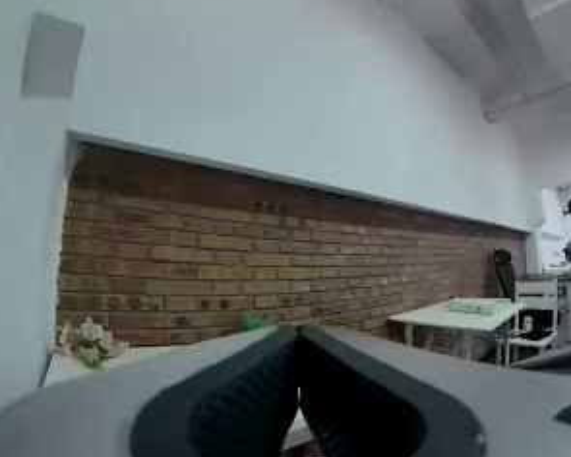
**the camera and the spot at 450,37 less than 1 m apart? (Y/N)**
N

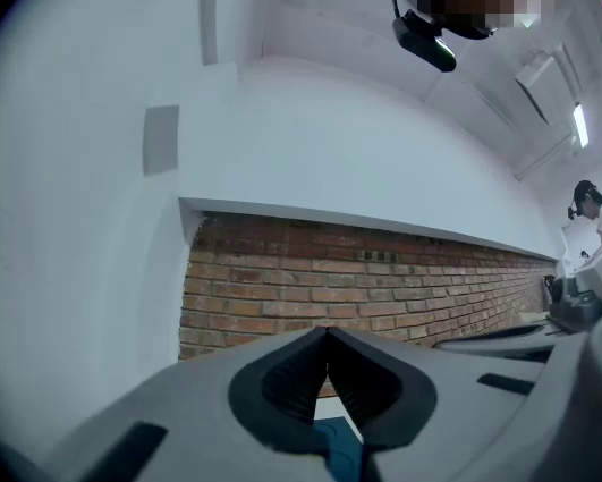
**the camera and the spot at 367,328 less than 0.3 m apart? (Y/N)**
N

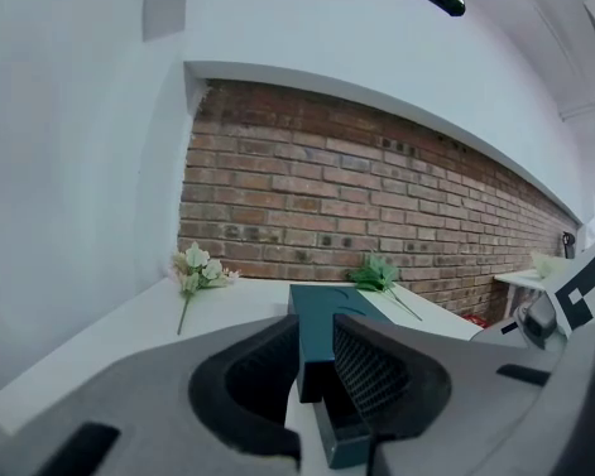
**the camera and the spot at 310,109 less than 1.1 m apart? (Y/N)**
Y

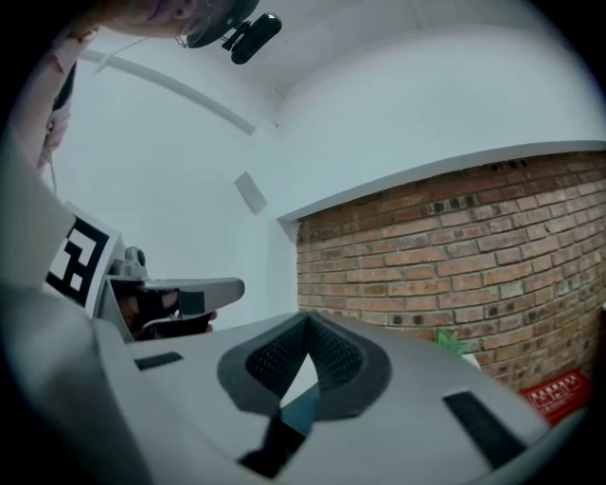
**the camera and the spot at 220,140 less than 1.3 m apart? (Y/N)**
Y

